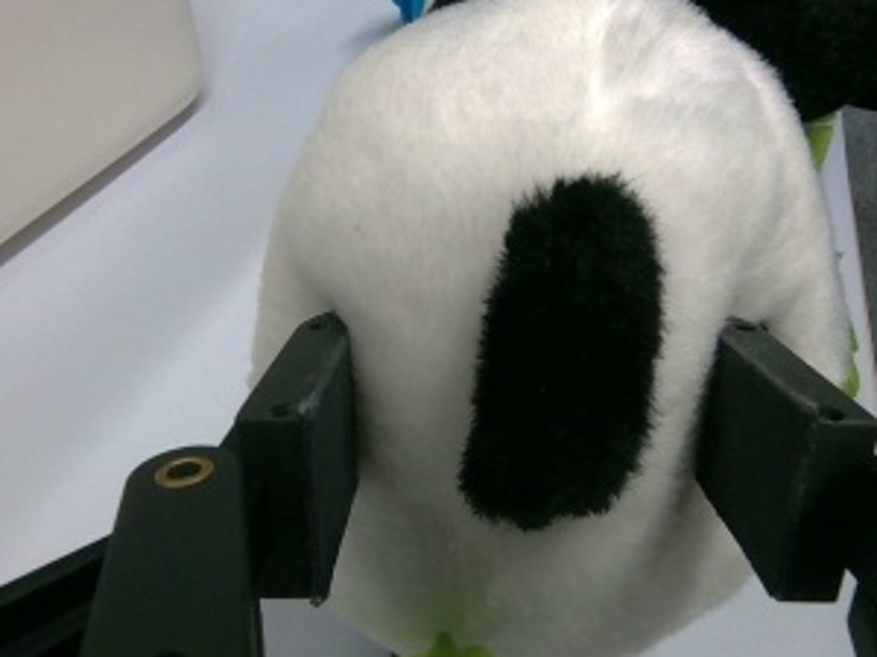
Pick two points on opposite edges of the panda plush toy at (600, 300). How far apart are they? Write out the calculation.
Physical span: about 9.4 cm
Endpoints: (271, 243), (850, 344)
Apparent span = sqrt((850 - 271)^2 + (344 - 243)^2) = 588 px
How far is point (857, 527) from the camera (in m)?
0.064
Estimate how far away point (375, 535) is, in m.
0.098
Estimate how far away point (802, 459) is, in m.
0.065
